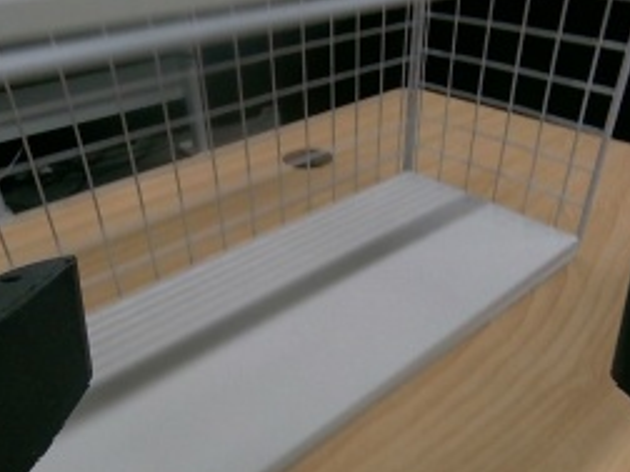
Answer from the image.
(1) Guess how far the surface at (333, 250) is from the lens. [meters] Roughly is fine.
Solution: 0.36
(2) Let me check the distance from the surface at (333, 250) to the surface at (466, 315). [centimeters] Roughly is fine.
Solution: 10
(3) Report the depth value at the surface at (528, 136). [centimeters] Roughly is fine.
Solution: 58
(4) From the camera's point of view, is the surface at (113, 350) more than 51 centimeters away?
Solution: No
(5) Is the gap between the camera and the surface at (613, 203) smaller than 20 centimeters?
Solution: No
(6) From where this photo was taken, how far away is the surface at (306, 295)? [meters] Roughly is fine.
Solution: 0.32
